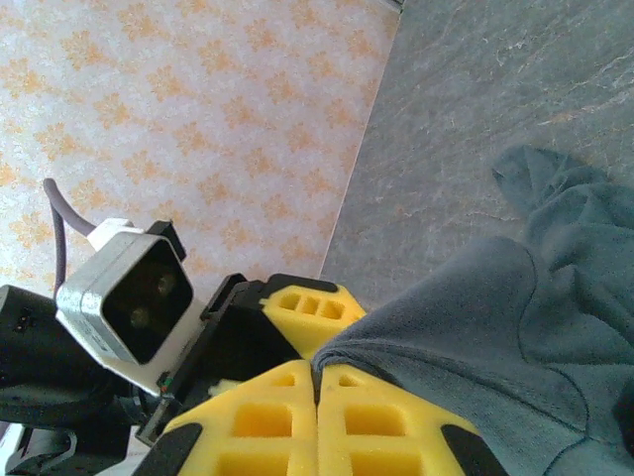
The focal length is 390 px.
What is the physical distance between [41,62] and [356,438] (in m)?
0.712

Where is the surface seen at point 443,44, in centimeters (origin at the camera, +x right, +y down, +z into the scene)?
(18.0, -28.0, 56.5)

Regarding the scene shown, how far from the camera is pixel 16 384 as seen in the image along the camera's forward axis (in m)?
0.185

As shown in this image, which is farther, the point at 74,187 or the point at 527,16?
the point at 74,187

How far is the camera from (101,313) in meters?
0.135

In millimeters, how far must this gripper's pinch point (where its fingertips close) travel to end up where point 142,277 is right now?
94

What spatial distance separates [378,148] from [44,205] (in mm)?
540

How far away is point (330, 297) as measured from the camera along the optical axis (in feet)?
0.625

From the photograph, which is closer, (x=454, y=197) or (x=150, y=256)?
(x=150, y=256)

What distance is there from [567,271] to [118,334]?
0.272 meters

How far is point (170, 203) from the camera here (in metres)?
0.672

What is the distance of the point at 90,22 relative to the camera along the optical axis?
0.577 metres

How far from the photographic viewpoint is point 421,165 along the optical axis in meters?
0.543

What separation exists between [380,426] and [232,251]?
26.95 inches

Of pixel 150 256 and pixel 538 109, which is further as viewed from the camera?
pixel 538 109

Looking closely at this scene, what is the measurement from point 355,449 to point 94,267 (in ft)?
0.427

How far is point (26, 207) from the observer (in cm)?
58.7

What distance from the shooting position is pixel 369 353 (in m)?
0.102

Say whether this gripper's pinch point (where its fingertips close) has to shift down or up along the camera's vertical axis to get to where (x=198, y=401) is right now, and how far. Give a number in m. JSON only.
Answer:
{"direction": "down", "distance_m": 0.037}

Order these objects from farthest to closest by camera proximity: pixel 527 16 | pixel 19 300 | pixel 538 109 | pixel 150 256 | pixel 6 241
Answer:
1. pixel 6 241
2. pixel 527 16
3. pixel 538 109
4. pixel 19 300
5. pixel 150 256

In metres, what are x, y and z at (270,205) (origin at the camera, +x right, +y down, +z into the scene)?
(-0.096, -0.056, 0.747)

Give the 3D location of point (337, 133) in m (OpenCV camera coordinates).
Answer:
(0.033, -0.203, 0.775)

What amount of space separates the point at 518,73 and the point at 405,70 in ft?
0.791

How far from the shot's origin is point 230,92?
2.228ft

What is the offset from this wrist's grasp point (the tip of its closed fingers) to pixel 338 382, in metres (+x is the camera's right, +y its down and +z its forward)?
(0.003, -0.005, -0.013)

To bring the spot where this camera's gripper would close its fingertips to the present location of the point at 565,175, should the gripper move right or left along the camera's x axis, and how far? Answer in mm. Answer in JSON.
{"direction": "right", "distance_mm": 207}

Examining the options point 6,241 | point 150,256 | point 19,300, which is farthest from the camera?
point 6,241
